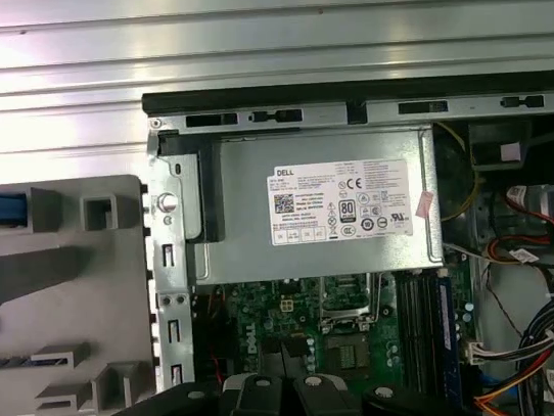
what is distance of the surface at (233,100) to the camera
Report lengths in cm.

It's about 20.6 cm away.

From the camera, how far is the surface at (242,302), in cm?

Approximately 35.9 cm.

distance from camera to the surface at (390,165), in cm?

The depth is 22.5 cm.

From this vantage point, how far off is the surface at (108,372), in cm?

About 34.0 cm.

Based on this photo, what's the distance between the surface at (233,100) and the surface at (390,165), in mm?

I'd say 92 mm.

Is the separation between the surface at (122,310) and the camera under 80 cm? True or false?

True

